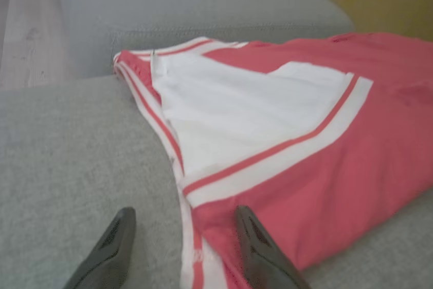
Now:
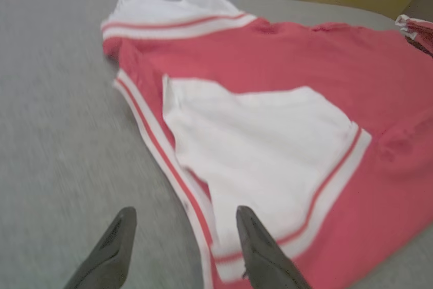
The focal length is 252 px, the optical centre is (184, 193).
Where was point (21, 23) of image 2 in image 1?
[39, 181]
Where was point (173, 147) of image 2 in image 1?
moved
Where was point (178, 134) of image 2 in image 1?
moved
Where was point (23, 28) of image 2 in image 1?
[41, 190]
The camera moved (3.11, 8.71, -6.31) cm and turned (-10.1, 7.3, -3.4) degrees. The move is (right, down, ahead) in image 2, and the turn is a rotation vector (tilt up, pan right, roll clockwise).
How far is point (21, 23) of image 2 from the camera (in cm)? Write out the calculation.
Same point in image 1: (39, 181)
Lens distortion: too large to triangulate
Depth: about 16.7 cm
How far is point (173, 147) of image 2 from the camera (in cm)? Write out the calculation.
Same point in image 1: it moved, so can't triangulate
Depth: about 14.9 cm
